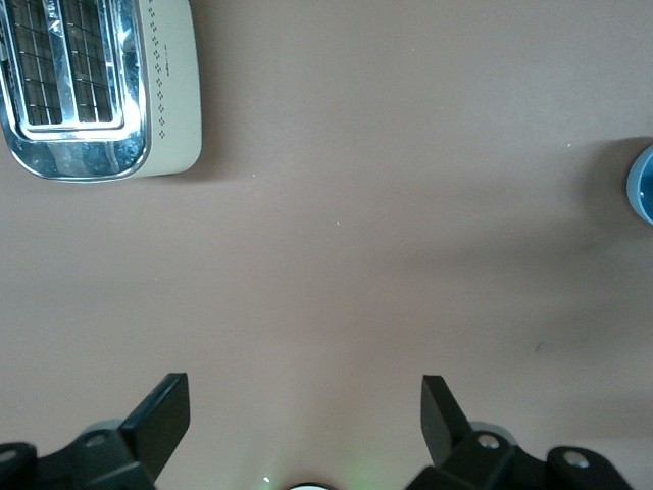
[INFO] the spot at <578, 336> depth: 61 centimetres
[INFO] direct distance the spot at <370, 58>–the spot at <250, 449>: 65 centimetres
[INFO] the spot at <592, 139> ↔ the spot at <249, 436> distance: 70 centimetres
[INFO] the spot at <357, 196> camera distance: 57 centimetres
